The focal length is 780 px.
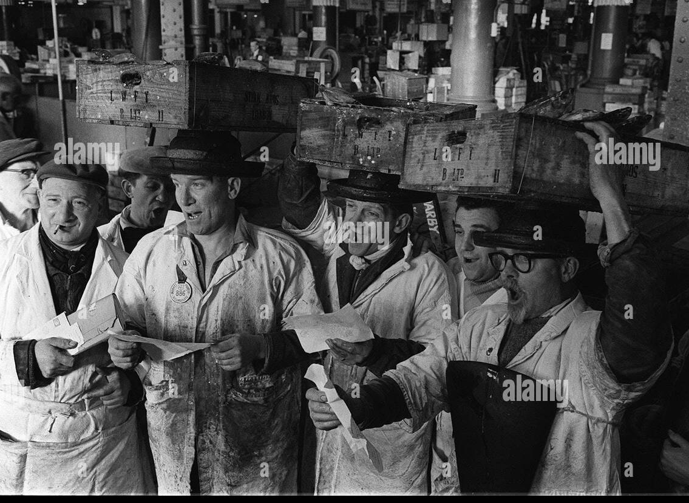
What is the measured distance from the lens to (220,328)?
12.4 feet

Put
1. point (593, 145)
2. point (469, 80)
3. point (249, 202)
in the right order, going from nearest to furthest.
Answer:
point (593, 145) < point (249, 202) < point (469, 80)

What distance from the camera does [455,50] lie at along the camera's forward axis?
364 inches

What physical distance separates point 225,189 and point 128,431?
1349 mm

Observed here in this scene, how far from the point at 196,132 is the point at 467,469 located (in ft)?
6.55

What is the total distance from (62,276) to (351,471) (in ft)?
5.58

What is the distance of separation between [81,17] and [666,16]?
18.6 meters

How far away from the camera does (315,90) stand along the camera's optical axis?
410cm

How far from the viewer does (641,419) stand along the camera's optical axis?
3169mm

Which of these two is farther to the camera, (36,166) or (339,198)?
(36,166)

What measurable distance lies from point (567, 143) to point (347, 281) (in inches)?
53.3

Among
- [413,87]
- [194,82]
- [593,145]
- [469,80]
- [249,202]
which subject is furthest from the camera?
[469,80]

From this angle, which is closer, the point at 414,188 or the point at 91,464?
the point at 414,188

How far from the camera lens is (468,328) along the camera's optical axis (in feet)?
11.1

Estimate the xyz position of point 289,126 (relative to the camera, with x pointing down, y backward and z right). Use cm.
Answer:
(-63, -396, -28)

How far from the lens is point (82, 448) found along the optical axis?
152 inches

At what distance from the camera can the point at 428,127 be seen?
310cm

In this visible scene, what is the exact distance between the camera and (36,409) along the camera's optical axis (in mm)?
3806

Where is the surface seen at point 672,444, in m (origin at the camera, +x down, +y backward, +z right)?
(0.77, -3.10, 1.31)

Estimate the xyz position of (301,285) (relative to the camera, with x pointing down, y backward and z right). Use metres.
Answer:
(0.17, -3.87, -0.21)

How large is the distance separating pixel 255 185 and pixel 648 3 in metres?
15.9

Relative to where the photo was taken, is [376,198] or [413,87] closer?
[376,198]

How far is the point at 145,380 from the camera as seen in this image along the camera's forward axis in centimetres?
391
